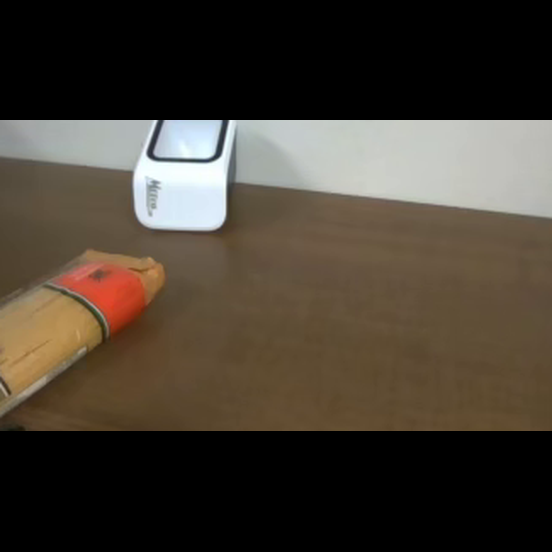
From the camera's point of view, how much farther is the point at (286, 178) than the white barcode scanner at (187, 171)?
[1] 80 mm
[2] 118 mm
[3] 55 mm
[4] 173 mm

2

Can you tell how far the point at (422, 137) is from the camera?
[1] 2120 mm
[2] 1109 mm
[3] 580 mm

3

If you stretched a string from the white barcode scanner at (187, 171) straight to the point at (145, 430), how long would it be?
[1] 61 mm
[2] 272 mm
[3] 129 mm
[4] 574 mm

2

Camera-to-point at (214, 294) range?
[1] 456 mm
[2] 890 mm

1

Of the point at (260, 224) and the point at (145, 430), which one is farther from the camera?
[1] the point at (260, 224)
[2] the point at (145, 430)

1

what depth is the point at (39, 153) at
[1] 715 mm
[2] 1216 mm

1

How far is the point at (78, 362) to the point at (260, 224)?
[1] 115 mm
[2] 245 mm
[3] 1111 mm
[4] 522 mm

2

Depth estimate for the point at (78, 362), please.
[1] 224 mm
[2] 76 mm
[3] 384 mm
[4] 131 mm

3

